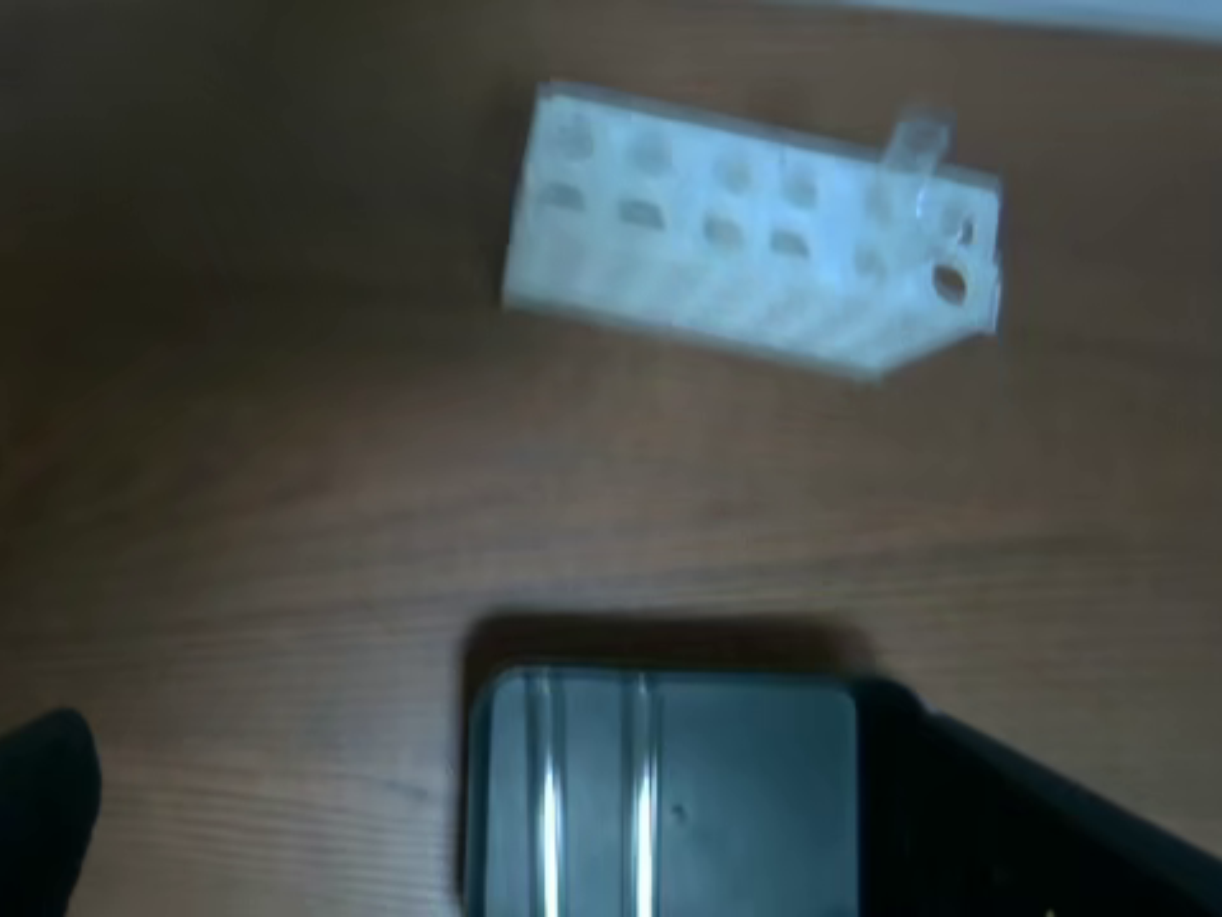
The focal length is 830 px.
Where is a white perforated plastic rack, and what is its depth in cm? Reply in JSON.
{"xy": [749, 238], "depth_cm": 30.1}
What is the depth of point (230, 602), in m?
0.359
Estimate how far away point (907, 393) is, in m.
0.390
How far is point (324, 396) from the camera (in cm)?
37.3
